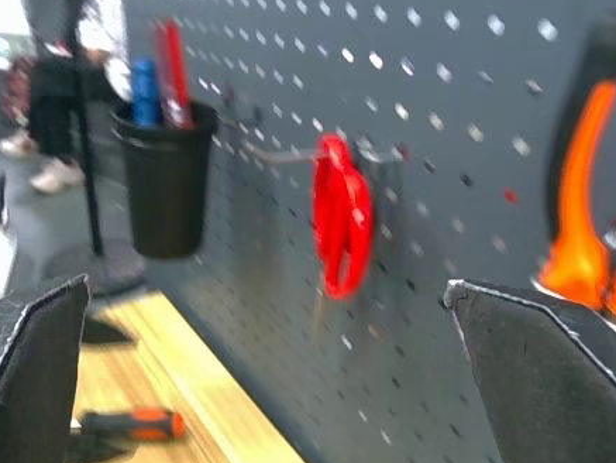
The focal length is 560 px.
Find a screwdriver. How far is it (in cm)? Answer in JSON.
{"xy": [141, 422], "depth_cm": 47.1}
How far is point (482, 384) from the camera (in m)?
0.095
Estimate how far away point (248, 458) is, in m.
0.467
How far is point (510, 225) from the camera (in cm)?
25.0
